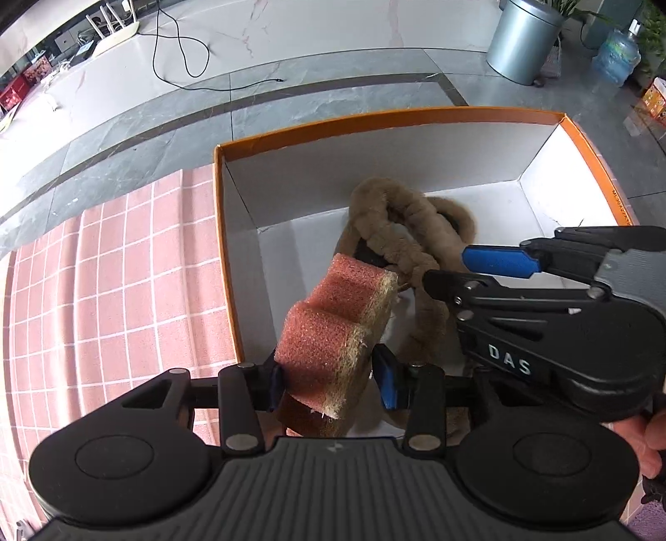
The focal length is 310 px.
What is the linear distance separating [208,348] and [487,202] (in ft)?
0.981

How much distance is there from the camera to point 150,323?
253 millimetres

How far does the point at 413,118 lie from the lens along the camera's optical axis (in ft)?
0.621

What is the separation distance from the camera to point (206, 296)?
0.261 meters

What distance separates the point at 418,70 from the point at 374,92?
0.253 metres

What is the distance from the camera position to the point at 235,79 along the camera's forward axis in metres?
0.944

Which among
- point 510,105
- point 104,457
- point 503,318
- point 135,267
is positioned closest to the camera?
point 104,457

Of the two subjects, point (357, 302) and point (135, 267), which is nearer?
point (357, 302)

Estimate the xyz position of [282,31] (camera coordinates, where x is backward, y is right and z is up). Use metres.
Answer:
(-0.847, -0.185, 0.882)

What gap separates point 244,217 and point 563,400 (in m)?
0.221

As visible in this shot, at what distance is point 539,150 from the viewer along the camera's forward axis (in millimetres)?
246

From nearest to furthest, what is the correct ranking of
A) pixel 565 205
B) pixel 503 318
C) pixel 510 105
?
pixel 503 318, pixel 565 205, pixel 510 105

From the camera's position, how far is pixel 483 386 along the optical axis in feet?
0.263

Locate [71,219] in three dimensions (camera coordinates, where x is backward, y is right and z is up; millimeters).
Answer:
(-292, -342, 75)

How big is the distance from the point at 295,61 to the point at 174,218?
1.027 m

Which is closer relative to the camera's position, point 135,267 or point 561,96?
point 135,267

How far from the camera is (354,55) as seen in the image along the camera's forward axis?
0.984 metres

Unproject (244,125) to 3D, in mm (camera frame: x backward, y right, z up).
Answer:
(-856, -279, 473)

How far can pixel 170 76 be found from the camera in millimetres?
868

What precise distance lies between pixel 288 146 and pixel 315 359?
14.0 cm

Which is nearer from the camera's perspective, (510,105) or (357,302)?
(357,302)

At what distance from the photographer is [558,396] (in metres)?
0.074

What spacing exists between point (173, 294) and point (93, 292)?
0.112 metres
